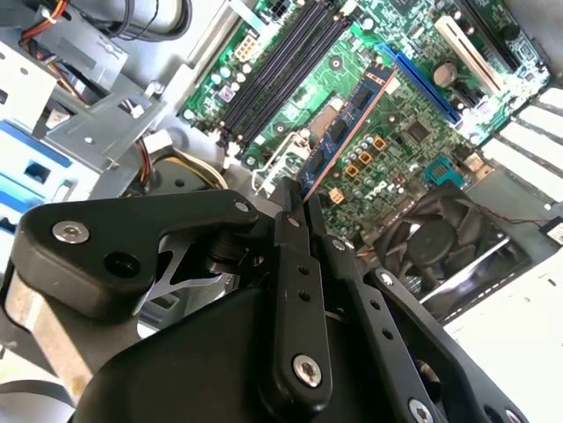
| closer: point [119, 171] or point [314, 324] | point [314, 324] |
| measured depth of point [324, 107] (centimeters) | 32 |
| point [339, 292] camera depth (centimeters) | 10 |
